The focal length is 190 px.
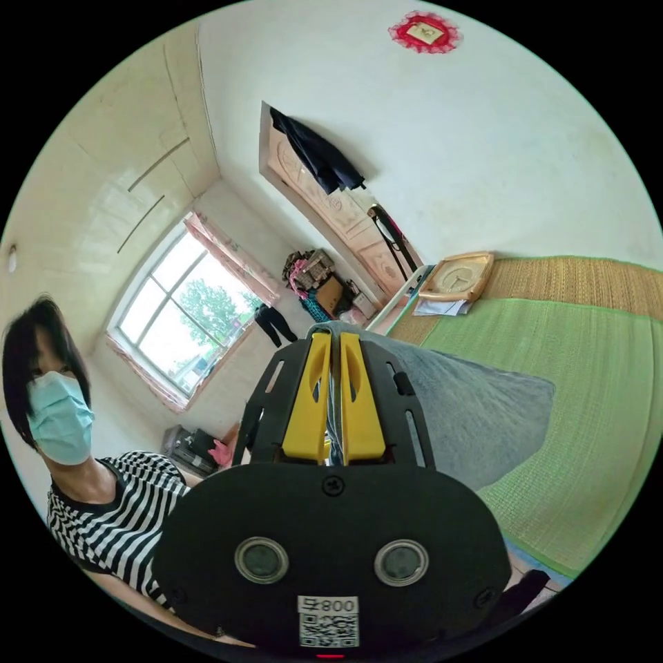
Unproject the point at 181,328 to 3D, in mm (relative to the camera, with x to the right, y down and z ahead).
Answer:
(-2522, -135, 2615)

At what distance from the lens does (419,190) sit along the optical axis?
2.705 feet

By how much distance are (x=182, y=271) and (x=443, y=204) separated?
3.484 meters

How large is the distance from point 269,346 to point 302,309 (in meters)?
0.781

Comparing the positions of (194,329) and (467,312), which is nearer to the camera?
(467,312)

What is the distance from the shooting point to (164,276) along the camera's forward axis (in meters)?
2.338

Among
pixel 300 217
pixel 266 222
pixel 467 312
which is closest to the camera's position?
pixel 467 312

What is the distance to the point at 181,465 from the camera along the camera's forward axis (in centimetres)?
202.1

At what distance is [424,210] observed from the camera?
35.96 inches

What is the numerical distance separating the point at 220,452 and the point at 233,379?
1.219 metres

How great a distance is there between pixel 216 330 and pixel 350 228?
2562mm

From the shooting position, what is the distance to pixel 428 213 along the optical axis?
2.991 feet

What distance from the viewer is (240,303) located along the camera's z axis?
2.920m

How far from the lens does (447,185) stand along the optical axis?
2.232 ft

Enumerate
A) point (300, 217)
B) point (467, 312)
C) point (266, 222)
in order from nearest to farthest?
point (467, 312), point (300, 217), point (266, 222)

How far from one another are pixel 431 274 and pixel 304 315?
2.310 meters

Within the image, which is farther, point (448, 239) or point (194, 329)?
point (194, 329)

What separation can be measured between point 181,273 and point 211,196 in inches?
53.72

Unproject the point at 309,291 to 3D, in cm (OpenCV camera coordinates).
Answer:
(-32.2, -57.6, 241.1)

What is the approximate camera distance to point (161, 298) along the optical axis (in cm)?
237.7

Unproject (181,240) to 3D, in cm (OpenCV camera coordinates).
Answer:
(-249.4, -156.6, 235.9)

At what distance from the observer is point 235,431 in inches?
113.91
